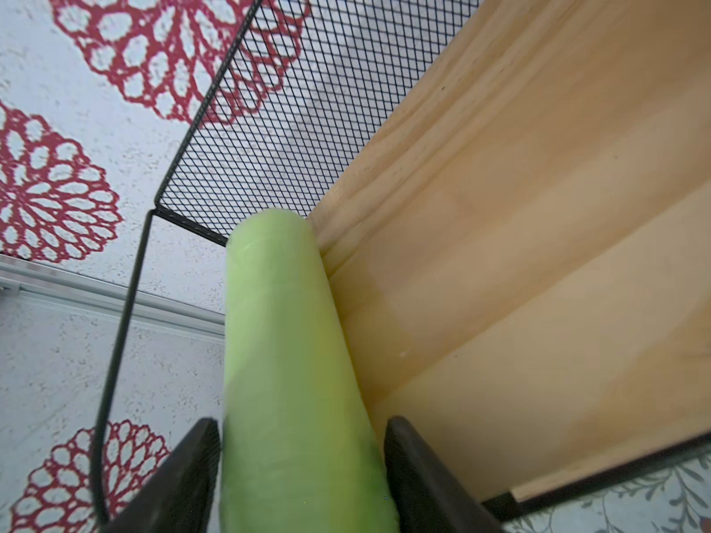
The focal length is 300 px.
As far as I can tell, the surface at (x=463, y=57) is 5.5in from the camera.
As far as I can tell, the surface at (x=409, y=259) is 4.8in from the camera.
As far as I can tell, the surface at (x=137, y=56) is 8.7in from the camera.
As far as I can tell, the surface at (x=191, y=268) is 16.5in from the camera.
As far as I can tell, the surface at (x=611, y=288) is 3.3in from the camera.
